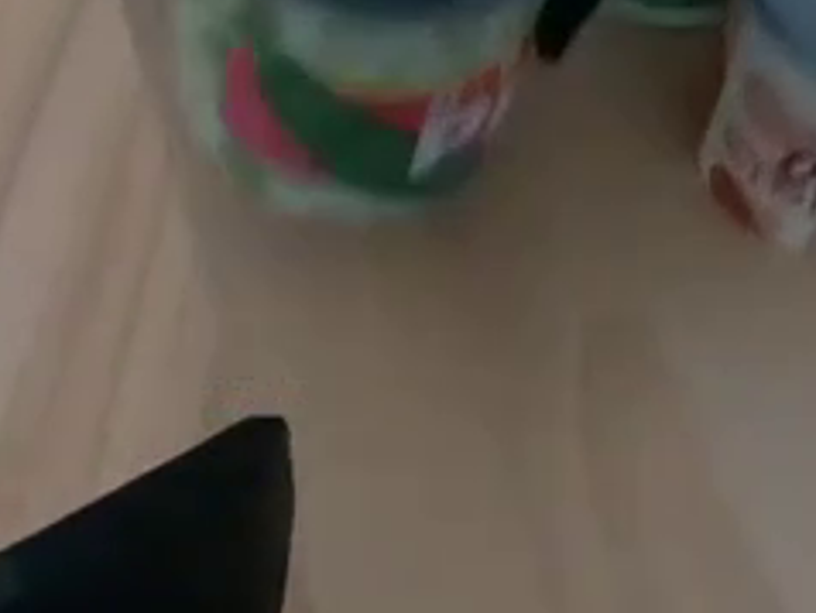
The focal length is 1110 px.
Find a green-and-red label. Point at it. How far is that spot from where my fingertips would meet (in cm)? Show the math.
Where the fingertips would meet: pixel (639, 486), depth: about 11.0 cm
Green-and-red label: pixel (365, 46), depth: about 15.3 cm
Ahead = object depth - fingertip depth = 15.3 - 11.0 = 4.3 cm
Right of the fingertips: about -3.4 cm
Down from the fingertips: about -5.3 cm
Distance = sqrt(ahead^2 + right^2 + down^2) = sqrt(4.3^2 + (-3.4)^2 + (-5.3)^2) = 7.6 cm
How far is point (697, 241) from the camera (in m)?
0.24
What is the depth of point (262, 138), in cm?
17.1
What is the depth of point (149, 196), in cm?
40.2
